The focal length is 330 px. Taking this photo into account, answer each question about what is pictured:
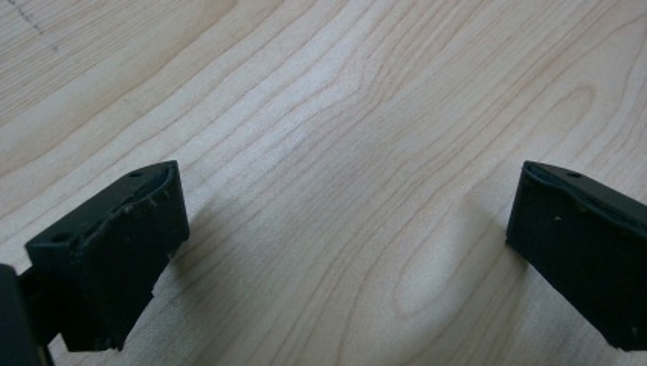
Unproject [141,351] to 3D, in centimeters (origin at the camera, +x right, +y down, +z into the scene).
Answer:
(-4.6, 4.3, 8.3)

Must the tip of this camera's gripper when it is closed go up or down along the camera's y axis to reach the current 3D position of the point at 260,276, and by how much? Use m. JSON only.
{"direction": "down", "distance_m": 0.024}

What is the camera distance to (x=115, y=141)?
0.106m

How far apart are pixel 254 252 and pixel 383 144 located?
5.2 centimetres

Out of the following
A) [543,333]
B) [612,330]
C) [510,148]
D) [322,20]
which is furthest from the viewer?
[322,20]

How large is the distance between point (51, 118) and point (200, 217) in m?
0.064

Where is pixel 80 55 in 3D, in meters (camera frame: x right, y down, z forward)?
(-0.089, -0.047, 0.120)

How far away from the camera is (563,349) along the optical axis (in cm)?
8.4

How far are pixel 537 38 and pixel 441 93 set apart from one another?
48 millimetres

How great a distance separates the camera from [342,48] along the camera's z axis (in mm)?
122

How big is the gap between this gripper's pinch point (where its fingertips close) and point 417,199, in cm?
2.2

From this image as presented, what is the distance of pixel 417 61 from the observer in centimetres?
12.0

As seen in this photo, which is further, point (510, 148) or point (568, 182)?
point (510, 148)

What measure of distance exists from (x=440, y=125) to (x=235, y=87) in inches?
2.78

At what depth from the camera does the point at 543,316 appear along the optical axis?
0.286 feet

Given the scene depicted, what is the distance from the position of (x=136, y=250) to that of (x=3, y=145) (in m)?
0.081

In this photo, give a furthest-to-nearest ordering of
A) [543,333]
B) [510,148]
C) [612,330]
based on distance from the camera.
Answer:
[510,148] → [543,333] → [612,330]

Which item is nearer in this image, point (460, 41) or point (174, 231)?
point (174, 231)

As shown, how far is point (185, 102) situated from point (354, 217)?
69 mm

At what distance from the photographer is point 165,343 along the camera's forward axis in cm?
8.4

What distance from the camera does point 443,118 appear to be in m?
0.110

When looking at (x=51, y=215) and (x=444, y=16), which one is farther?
(x=444, y=16)

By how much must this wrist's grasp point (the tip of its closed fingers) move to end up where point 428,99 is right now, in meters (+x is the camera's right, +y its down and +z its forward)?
(0.026, -0.031, 0.002)

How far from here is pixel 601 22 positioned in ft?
0.418

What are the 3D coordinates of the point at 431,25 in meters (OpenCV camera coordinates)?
(0.041, -0.061, 0.126)

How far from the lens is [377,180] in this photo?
10.2 cm

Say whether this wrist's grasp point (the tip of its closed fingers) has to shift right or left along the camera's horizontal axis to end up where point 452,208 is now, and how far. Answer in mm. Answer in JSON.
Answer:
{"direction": "right", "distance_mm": 28}
